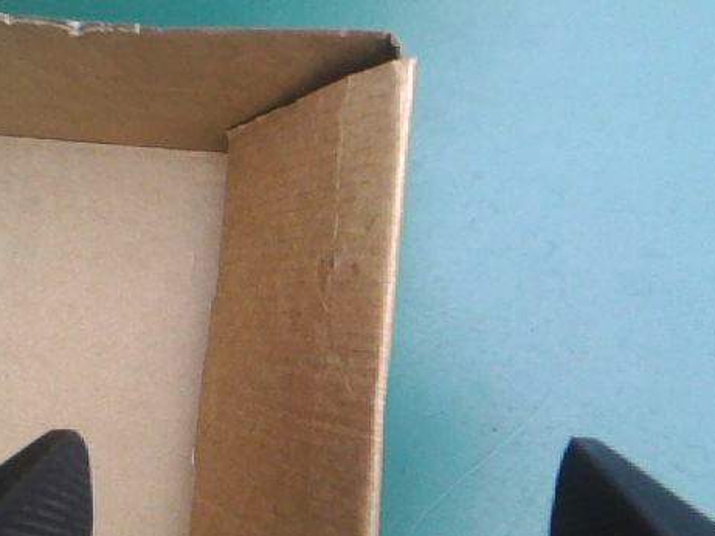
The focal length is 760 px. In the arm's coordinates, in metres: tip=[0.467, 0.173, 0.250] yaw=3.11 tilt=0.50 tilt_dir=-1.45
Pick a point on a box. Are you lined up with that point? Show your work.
Box: at (115, 233)
Going straight down, the gripper lands at: (351, 430)
Error right in the image ≈ -0.090 m
Error up in the image ≈ 0.072 m
Image right, in the arm's axes = (cos(yaw), sin(yaw)) = (cos(3.11), sin(3.11)) = (-1.000, 0.032)
Image up, in the arm's axes = (-sin(yaw), cos(yaw)) = (-0.032, -1.000)
Move = error right · image right + error up · image up = -0.090 · (-1.000, 0.032) + 0.072 · (-0.032, -1.000) = (0.088, -0.075) m
Goal = tip + move = (0.467, 0.173) + (0.088, -0.075) = (0.555, 0.098) m
Length of the move = √(0.088² + (-0.075)²) = 0.116 m
Lined up (within 0.02 m)? 0.116 ≥ 0.02, so no
